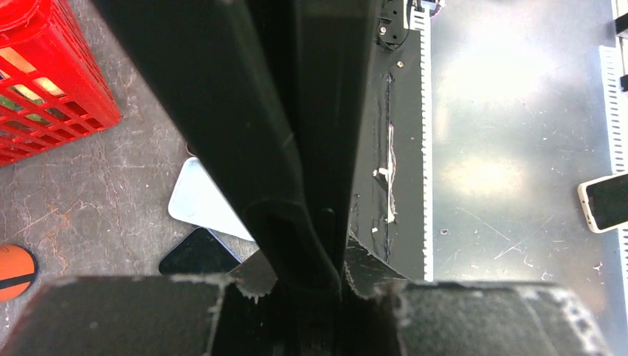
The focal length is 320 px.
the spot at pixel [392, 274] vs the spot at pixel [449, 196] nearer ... spot at pixel [392, 274]
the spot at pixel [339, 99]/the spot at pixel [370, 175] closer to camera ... spot at pixel [339, 99]
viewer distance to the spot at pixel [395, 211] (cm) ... 43
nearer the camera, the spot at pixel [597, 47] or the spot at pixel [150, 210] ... spot at pixel [150, 210]
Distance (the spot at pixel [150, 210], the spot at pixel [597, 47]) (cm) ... 77
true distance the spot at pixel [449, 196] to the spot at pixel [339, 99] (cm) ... 45
